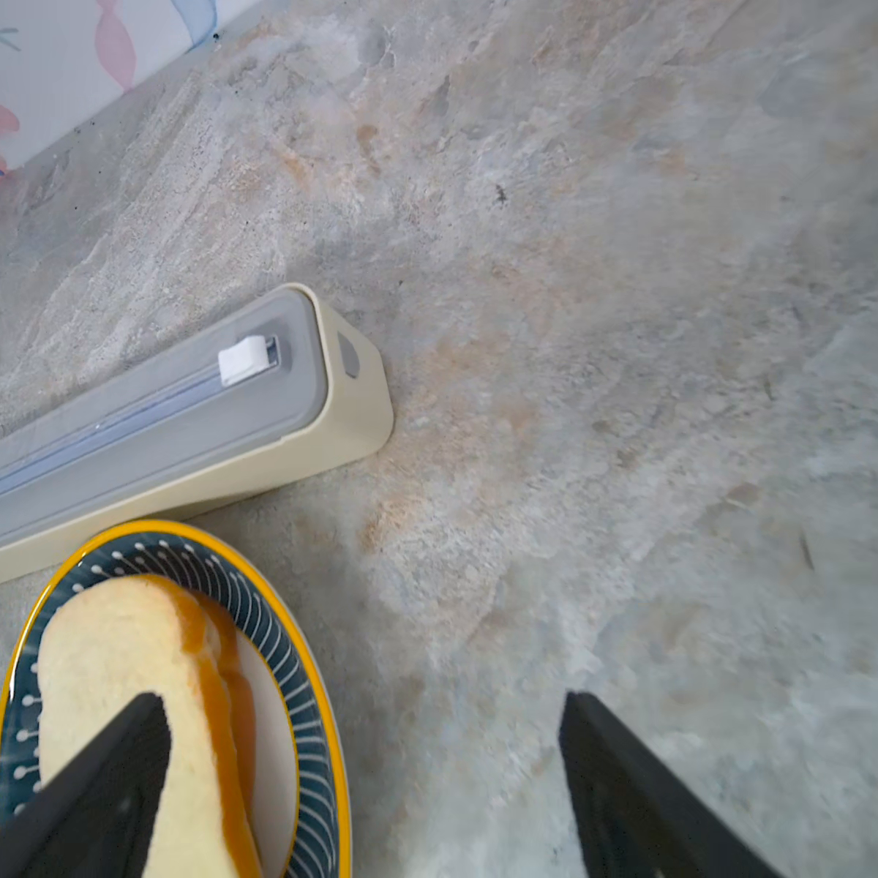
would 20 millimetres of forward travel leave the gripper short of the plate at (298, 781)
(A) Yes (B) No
A
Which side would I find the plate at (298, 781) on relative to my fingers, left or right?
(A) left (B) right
A
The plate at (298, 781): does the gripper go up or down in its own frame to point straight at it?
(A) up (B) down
B
